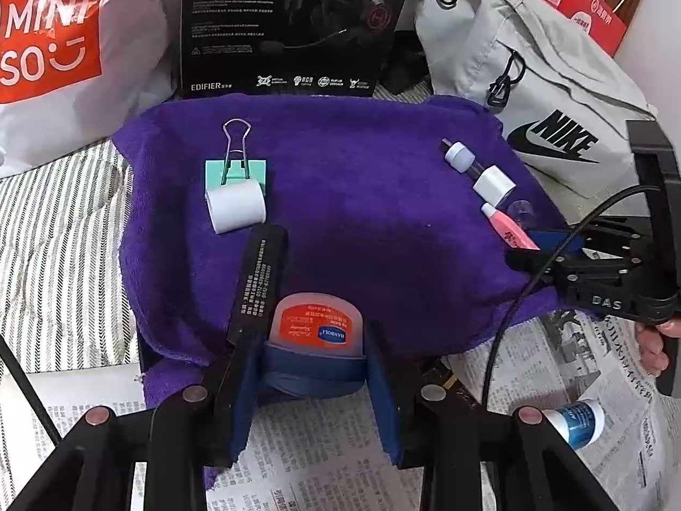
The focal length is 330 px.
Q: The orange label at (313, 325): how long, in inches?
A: 1.0 inches
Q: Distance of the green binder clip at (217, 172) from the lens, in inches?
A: 8.2 inches
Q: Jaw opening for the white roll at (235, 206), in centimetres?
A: 3.3 centimetres
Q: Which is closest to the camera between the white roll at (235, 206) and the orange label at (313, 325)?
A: the orange label
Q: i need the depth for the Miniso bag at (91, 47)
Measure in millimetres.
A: 149 millimetres
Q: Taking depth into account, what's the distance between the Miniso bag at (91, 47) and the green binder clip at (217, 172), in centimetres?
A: 12.6 centimetres
